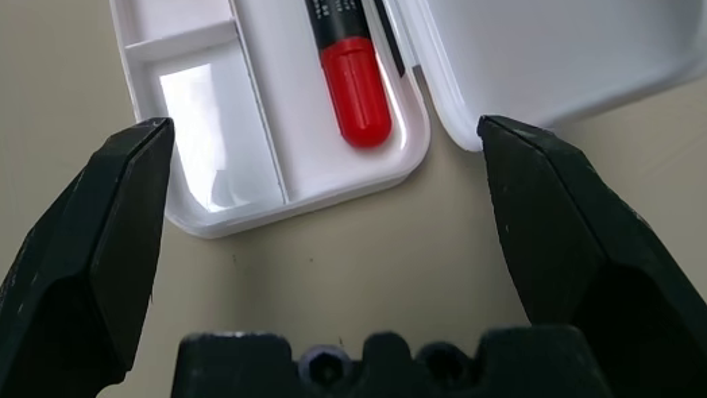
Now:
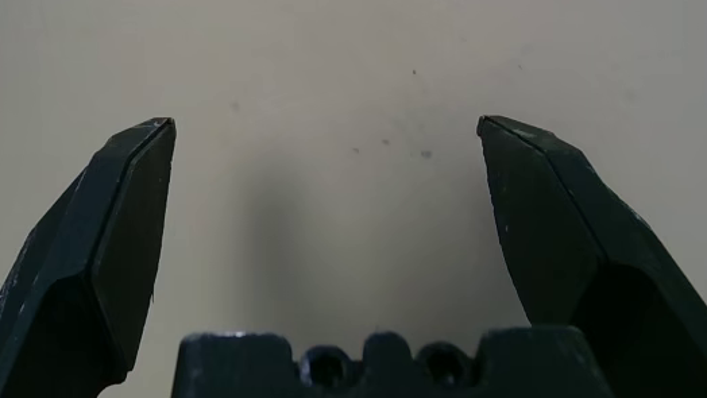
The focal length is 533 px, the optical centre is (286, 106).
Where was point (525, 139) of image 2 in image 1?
on the gripper
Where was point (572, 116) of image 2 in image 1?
out of view
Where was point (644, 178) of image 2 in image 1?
out of view
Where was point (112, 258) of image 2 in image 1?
on the gripper
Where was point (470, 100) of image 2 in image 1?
out of view
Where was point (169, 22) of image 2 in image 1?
hidden
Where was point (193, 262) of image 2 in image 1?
out of view
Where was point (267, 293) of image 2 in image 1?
out of view
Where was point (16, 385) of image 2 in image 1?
on the gripper
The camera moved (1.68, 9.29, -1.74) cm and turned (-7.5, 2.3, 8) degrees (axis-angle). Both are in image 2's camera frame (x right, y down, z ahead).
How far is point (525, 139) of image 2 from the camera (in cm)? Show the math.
Same point in image 1: it moves with the camera, so can't triangulate
Estimated depth ≈ 10.1 cm
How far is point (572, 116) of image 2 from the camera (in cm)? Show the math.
Same point in image 1: out of view, so can't triangulate
Estimated depth ≈ 17.3 cm
